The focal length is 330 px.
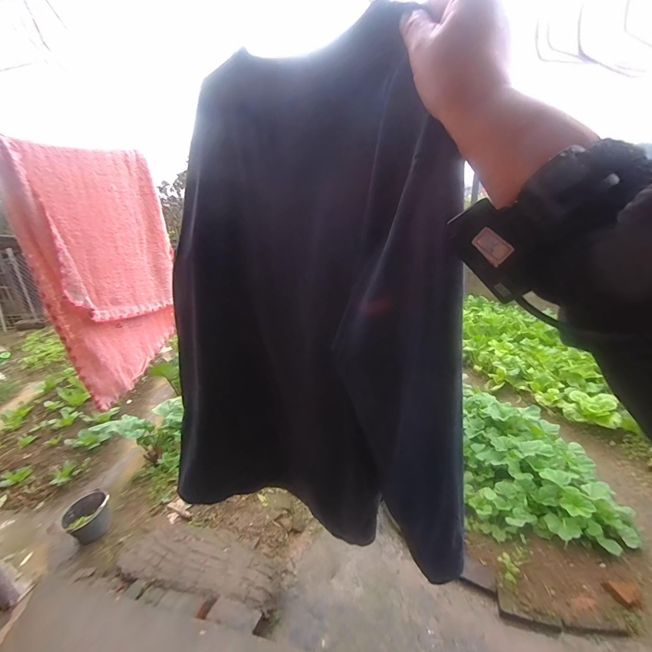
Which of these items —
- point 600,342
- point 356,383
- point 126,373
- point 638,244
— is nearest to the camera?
point 638,244

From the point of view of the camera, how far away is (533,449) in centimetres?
207.7

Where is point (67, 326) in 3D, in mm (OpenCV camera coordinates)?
(-423, 2, 532)

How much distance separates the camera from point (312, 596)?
1.68m

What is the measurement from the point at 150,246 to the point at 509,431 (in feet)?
8.57

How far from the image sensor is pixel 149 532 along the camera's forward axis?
6.703 feet

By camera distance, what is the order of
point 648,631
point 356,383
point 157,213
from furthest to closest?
point 648,631 → point 157,213 → point 356,383

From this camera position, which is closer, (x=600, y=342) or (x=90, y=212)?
(x=600, y=342)

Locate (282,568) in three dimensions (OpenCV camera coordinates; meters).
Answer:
(-0.254, 1.410, 1.861)

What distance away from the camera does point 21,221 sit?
474 mm

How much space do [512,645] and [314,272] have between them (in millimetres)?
2048

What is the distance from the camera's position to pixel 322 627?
5.150 ft

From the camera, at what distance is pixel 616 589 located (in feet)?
5.18

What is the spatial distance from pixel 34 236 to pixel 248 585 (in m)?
1.84

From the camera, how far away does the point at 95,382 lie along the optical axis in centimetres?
57.8

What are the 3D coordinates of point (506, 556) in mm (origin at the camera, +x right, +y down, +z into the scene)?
(967, 1240, 1720)

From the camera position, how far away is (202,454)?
0.54 metres

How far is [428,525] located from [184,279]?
20.42 inches

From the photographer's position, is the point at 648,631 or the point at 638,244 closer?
the point at 638,244

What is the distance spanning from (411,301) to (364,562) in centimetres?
199.9

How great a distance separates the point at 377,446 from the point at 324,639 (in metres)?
1.73

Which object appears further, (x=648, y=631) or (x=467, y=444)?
(x=467, y=444)

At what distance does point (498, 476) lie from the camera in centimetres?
211.1
